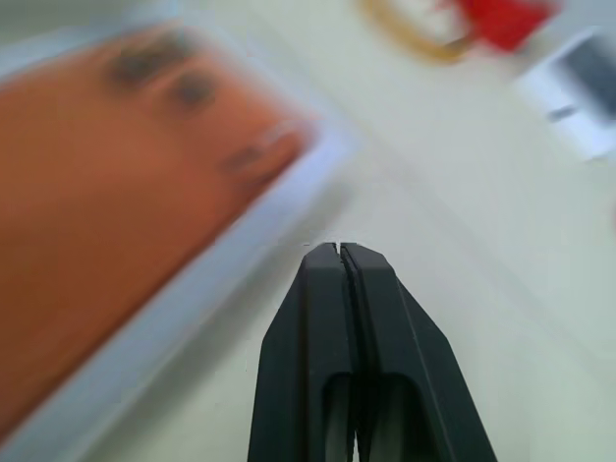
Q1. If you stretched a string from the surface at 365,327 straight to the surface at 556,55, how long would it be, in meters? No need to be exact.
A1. 0.40

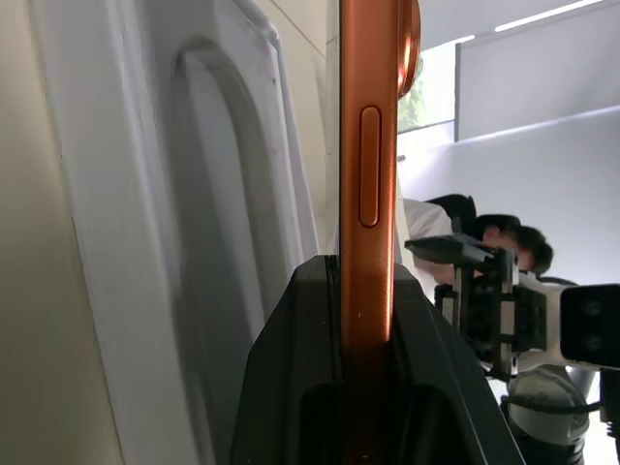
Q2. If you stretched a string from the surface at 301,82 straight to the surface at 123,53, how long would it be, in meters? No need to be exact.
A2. 0.19

